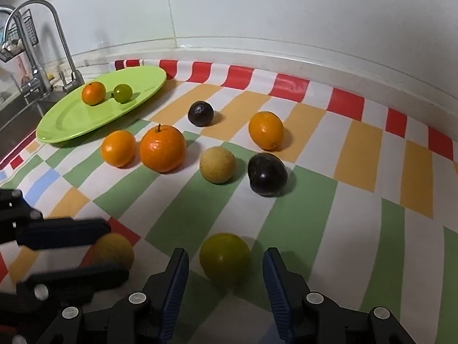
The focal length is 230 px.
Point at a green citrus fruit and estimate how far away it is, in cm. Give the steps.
Pixel: (225, 254)
Endpoints: (206, 239), (244, 277)
Size in pixels = √((244 − 206)² + (277 − 239)²) = 54 px
True size ≈ 2.9 cm
Depth = focal length × true size ÷ size in pixels = 230 × 2.9 ÷ 54 = 12.4 cm
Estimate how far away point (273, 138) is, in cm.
18.6
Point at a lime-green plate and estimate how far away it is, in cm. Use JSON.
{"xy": [69, 119], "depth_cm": 28.8}
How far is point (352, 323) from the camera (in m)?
0.06
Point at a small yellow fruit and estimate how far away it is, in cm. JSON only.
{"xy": [111, 247], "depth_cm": 11.4}
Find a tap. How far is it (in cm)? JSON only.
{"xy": [75, 82], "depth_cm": 37.8}
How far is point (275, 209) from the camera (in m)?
0.16
